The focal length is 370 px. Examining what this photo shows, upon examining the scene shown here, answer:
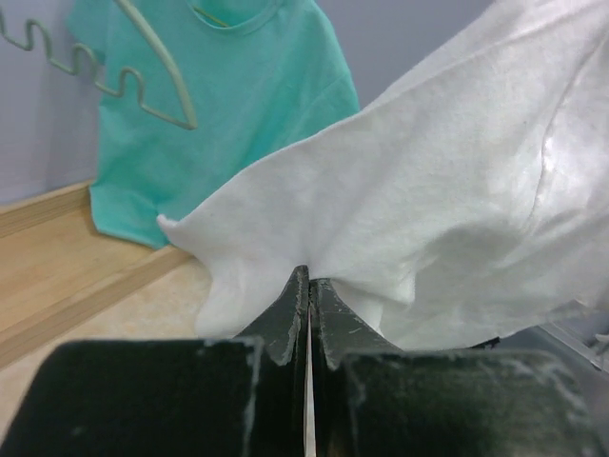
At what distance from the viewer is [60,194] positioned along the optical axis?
654 mm

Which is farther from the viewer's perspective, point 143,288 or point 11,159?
point 11,159

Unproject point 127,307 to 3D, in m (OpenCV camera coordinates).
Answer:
(-0.286, 0.124, 0.582)

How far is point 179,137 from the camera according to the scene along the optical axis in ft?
2.094

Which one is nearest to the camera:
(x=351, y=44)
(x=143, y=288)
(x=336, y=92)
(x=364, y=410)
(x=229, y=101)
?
(x=364, y=410)

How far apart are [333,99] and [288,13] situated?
12.0 centimetres

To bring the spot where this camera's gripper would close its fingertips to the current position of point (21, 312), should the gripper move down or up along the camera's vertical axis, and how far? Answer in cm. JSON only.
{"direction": "down", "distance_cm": 10.0}

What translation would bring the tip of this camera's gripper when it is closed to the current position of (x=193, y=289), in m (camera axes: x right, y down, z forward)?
(-0.201, 0.086, 0.491)

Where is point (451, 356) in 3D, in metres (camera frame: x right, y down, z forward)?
(0.013, 0.012, 0.034)

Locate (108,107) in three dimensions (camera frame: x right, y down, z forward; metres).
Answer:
(-0.342, -0.207, 0.626)

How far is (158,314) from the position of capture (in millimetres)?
588

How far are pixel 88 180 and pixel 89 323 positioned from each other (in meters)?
0.286

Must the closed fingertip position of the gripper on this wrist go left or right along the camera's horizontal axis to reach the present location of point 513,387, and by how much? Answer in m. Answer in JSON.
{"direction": "right", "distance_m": 0.016}

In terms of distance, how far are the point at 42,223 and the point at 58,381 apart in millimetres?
764

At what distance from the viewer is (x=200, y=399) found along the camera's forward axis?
0.031 m

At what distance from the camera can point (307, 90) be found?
50.5 centimetres

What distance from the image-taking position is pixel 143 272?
1.959 feet

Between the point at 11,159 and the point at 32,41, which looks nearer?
the point at 32,41

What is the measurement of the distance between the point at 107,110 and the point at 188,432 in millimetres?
720

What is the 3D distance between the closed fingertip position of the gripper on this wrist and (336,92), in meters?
0.400

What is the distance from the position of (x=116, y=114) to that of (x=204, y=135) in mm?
167

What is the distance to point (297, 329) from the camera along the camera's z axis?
3.49 inches

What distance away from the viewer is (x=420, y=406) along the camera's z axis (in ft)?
0.100

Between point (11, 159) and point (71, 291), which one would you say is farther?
point (11, 159)

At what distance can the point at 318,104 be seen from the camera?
19.86 inches

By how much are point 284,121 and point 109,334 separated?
1.321ft

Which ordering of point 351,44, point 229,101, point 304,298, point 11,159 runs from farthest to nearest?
point 351,44 → point 11,159 → point 229,101 → point 304,298
